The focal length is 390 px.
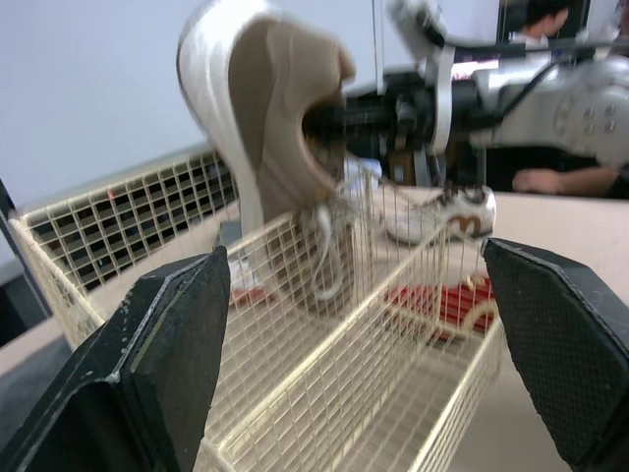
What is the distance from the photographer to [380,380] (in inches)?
13.74

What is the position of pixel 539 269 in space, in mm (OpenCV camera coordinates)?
(43, 8, 76)

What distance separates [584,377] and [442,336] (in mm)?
345

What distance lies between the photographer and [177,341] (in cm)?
6.5

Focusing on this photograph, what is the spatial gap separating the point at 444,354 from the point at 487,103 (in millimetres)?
231

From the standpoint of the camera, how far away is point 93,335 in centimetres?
6.1

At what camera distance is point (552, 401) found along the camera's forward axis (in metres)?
0.073

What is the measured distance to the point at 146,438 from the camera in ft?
0.197

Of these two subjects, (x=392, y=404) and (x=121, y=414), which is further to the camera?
(x=392, y=404)

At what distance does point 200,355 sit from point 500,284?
0.070m

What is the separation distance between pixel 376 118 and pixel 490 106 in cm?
8.0

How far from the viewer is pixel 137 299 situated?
0.222ft

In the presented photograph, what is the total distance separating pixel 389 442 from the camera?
29.9 cm

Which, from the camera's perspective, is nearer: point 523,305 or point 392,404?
point 523,305

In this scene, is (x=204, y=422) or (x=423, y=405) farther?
(x=423, y=405)

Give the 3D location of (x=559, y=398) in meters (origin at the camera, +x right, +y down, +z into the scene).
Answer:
(0.045, 0.031, 0.071)

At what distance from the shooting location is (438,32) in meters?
0.258
